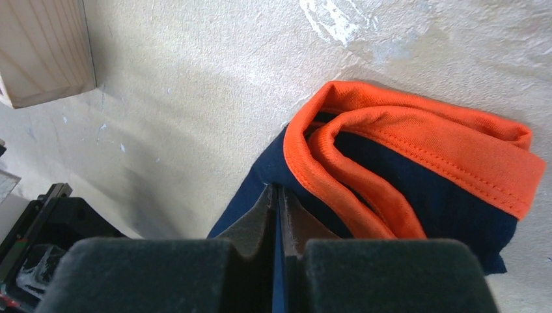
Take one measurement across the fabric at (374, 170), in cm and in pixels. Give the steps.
Actual size ≈ 10.6 cm
Edges: (260, 156), (534, 192)
Size in pixels = √((534 - 260)² + (192 - 156)²) = 276 px
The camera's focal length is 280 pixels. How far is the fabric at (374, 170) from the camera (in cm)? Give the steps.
Distance = focal length · actual size / size in pixels = 280 · 10.6 / 276 = 10.8 cm
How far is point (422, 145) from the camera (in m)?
0.102
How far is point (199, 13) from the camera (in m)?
0.131
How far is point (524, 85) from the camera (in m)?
0.088
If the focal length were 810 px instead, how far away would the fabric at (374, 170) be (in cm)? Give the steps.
Distance = focal length · actual size / size in pixels = 810 · 10.6 / 276 = 31.1 cm
